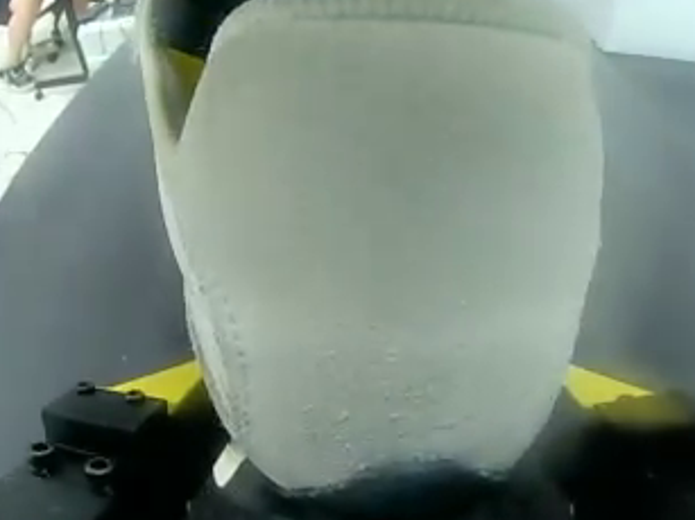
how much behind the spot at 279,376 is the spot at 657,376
56 millimeters.
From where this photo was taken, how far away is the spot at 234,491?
119 millimeters.
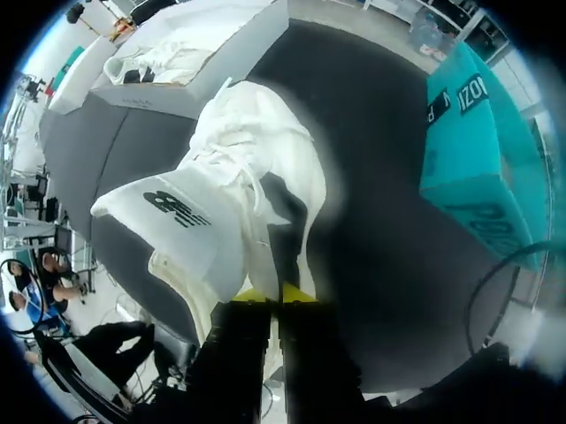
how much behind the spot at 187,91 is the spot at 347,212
71 millimeters.
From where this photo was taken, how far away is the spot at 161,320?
260 millimeters.
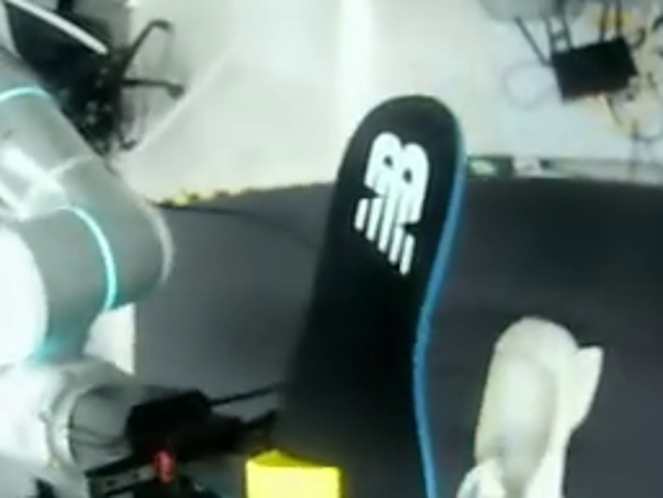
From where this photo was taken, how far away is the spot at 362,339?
217 millimeters.
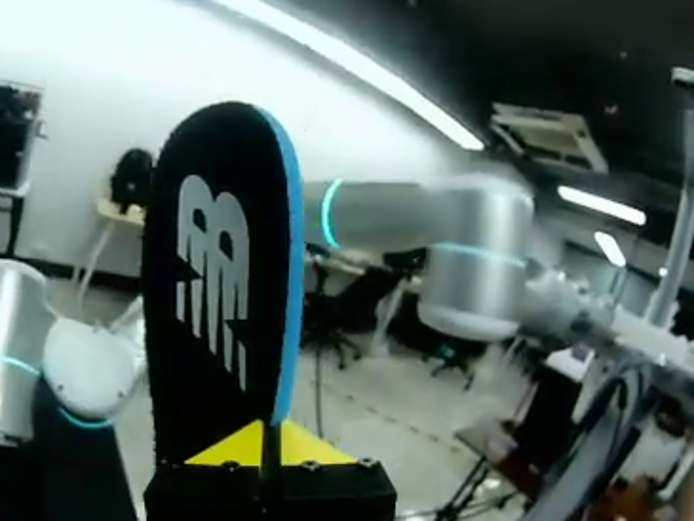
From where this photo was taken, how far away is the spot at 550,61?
3064 millimeters.
